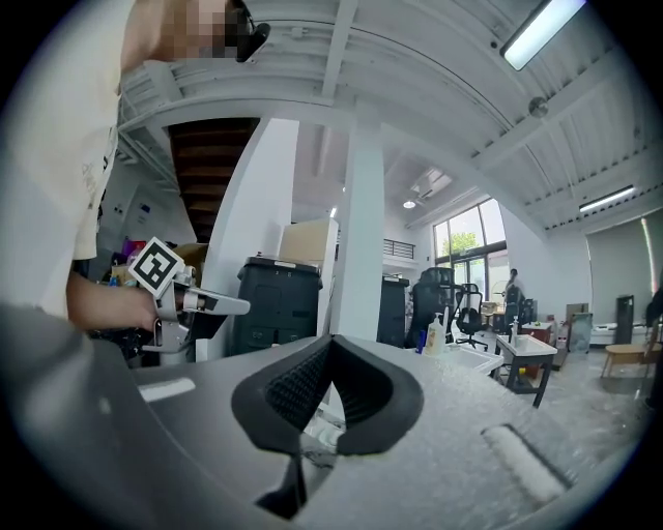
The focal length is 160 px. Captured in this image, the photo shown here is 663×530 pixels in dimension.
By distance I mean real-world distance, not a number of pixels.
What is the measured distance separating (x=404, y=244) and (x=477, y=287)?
16.686ft

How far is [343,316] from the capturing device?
0.725 meters

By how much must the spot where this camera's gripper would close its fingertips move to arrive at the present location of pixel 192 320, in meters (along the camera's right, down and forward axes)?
(-0.225, 0.044, 0.096)

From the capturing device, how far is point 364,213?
830 mm

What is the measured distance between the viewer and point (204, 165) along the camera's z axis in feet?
5.199

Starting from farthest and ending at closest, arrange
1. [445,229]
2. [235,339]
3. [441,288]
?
[445,229]
[441,288]
[235,339]

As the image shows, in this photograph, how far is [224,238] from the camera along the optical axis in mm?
899

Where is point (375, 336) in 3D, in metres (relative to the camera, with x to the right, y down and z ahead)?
(0.226, 0.380, 0.737)

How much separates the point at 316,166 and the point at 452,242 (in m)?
6.150

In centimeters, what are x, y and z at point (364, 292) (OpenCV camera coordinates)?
(16.4, 15.0, 76.0)

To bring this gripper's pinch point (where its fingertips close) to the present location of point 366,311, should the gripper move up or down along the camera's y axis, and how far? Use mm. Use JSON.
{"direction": "down", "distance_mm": 189}

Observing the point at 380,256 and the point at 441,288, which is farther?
the point at 441,288

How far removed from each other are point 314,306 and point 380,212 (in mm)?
731

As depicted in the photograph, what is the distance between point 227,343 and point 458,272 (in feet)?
22.983

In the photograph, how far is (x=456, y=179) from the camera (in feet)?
14.508

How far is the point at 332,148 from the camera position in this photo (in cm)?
430.6

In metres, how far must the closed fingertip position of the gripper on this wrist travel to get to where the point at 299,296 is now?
0.915

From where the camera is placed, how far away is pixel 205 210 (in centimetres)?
200.1

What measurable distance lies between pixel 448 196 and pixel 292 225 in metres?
5.900

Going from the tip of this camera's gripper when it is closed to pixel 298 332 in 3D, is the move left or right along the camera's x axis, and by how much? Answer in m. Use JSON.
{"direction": "left", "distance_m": 0.199}

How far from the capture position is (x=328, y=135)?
3826 millimetres

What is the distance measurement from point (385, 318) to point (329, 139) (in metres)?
5.042

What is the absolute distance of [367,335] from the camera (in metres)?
0.730

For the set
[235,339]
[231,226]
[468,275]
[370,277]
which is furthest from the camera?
[468,275]

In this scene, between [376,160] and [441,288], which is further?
[441,288]

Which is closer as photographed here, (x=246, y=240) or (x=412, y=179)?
(x=246, y=240)

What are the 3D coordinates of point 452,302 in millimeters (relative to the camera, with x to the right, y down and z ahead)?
(1062, 356, 1155)
